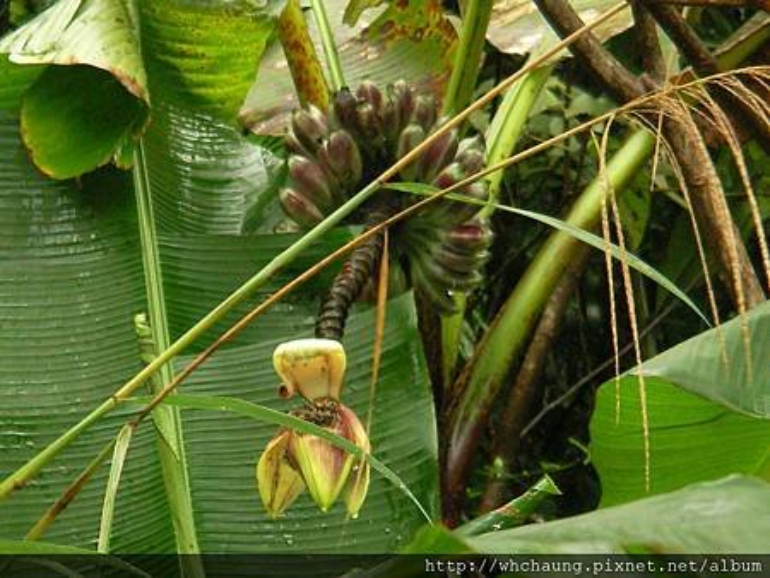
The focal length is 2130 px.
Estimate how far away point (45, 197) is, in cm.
263.1
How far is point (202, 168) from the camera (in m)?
2.811
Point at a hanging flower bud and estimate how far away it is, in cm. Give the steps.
Location: (307, 448)
Endpoints: (313, 339), (320, 508)
Apparent size = sqrt((320 - 313)^2 + (508 - 339)^2) = 169 px
Actual size ≈ 16.0 cm
Distance = focal length * actual size / apparent size = 2130 * 16.0 / 169 = 201.7 cm
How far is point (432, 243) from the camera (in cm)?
264.0
